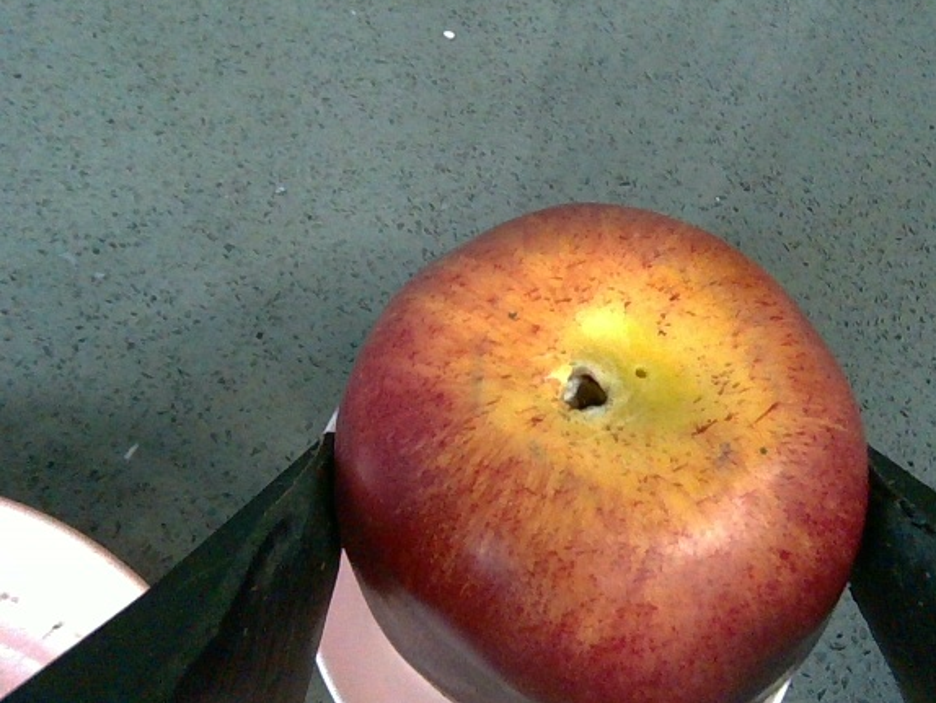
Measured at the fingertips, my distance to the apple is 3.1cm.
